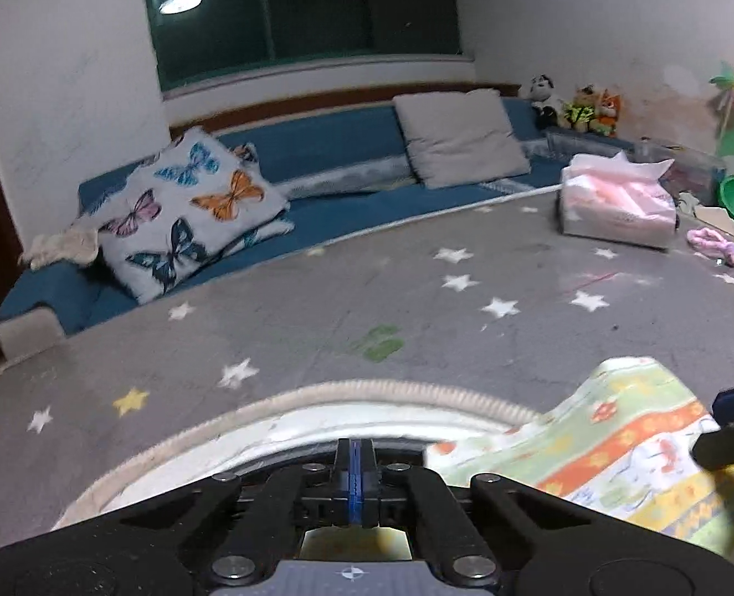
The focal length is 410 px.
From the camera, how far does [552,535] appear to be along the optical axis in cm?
6.1

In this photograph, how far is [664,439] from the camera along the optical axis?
0.457ft

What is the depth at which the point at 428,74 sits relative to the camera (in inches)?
94.85

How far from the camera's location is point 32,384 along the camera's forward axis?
0.849 feet

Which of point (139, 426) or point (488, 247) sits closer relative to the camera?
point (139, 426)

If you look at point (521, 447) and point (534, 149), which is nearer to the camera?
point (521, 447)

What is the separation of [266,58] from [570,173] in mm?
2316

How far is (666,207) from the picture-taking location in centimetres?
32.8

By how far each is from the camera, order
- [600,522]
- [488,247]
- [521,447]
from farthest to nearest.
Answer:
[488,247], [521,447], [600,522]

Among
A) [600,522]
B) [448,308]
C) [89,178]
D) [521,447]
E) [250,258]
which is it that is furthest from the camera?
[89,178]

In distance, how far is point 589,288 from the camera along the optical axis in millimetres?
296

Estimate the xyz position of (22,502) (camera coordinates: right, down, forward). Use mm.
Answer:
(-206, 114, 157)

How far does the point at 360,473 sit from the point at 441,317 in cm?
18.2

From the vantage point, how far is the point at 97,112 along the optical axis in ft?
4.27

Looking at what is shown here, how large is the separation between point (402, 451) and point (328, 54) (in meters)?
2.66

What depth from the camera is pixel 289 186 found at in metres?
1.63

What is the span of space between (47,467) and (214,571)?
224 millimetres

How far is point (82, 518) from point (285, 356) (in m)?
0.16

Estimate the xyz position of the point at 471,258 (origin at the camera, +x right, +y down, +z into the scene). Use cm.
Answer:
(9.2, -3.6, 35.5)

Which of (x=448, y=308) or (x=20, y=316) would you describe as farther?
(x=20, y=316)

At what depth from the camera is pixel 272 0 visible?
1966 mm

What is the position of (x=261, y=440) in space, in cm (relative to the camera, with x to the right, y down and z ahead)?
(-5.4, 7.3, 19.9)

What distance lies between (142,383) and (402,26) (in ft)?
9.54
